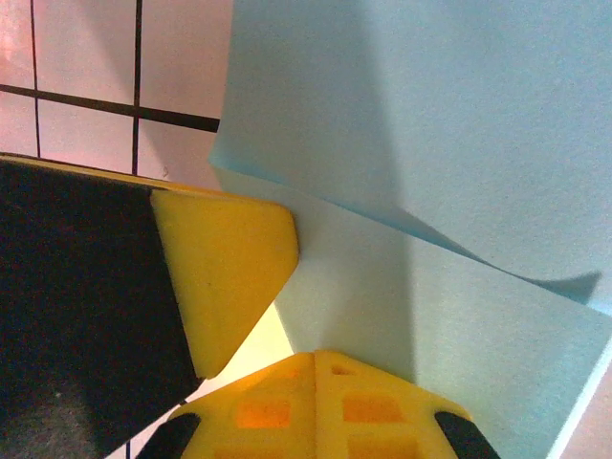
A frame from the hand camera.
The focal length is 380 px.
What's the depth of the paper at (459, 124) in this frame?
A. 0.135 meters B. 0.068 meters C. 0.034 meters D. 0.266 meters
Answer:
B.
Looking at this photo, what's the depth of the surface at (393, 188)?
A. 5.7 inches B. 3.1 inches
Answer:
B.
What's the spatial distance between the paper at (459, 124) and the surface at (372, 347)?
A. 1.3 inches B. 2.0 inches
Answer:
B.
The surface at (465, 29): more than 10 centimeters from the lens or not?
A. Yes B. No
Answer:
B.
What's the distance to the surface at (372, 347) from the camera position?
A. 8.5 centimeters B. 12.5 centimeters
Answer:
A.
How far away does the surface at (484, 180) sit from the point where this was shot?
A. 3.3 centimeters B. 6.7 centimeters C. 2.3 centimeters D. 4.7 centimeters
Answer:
B.
